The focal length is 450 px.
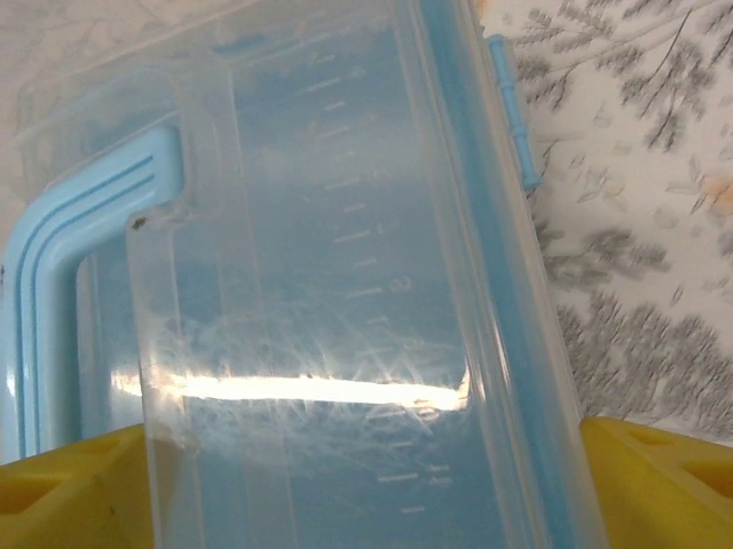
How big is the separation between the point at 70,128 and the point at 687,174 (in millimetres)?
326

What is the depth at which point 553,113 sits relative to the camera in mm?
197

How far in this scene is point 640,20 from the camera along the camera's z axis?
0.633ft

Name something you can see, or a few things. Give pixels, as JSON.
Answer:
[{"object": "shut case", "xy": [344, 286]}]

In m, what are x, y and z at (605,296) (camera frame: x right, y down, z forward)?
(0.096, 0.009, 0.182)

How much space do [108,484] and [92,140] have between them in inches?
9.86

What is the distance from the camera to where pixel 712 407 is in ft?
0.548

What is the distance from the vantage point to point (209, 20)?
9.84 inches

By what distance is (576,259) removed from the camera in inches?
7.34

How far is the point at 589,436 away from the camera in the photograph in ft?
0.303

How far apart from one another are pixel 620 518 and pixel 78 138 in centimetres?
31.3

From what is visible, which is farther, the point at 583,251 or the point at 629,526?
the point at 583,251

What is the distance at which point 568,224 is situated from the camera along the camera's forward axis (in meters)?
0.189

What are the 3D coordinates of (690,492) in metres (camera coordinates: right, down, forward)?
(0.047, 0.032, 0.064)

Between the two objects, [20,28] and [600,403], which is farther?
[20,28]

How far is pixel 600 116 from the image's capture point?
192 mm

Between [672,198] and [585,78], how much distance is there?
64 mm

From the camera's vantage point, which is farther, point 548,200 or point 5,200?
point 5,200
